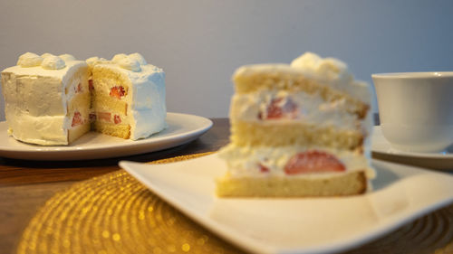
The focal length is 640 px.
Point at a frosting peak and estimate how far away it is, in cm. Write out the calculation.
Location: (322, 66)
Edge pixels: (293, 60), (351, 75)
Size in the image = √((351 - 293)² + (75 - 60)²) = 60 px
True size ≈ 3.3 cm
Depth = focal length × true size / size in the image = 640 × 3.3 / 60 = 35.2 cm
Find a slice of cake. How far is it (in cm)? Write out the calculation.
Location: (298, 132)
Edge pixels: (216, 183), (369, 96)
Size in the image = √((369 - 216)² + (183 - 96)²) = 176 px
True size ≈ 9.9 cm
Depth = focal length × true size / size in the image = 640 × 9.9 / 176 = 36.0 cm
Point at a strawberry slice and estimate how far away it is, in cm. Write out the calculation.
Location: (313, 163)
Edge pixels: (286, 164), (342, 163)
Size in the image = √((342 - 286)² + (164 - 163)²) = 56 px
True size ≈ 3.1 cm
Depth = focal length × true size / size in the image = 640 × 3.1 / 56 = 35.4 cm
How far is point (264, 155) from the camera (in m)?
0.365
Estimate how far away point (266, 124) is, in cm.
36.3
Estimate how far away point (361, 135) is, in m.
0.362
